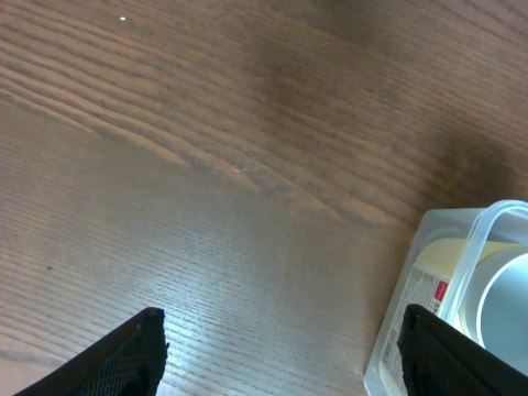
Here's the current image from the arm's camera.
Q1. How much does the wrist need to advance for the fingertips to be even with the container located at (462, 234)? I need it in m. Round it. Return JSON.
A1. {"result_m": 0.12}

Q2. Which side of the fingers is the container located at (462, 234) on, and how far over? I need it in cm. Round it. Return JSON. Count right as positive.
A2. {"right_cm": 12}

